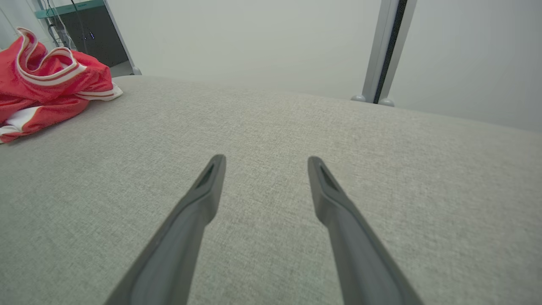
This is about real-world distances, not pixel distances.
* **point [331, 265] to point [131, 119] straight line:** 30.4 centimeters
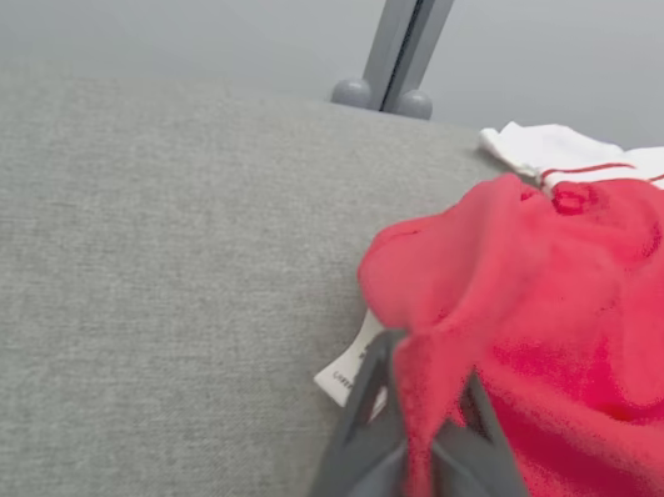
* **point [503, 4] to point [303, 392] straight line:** 53.5 centimeters
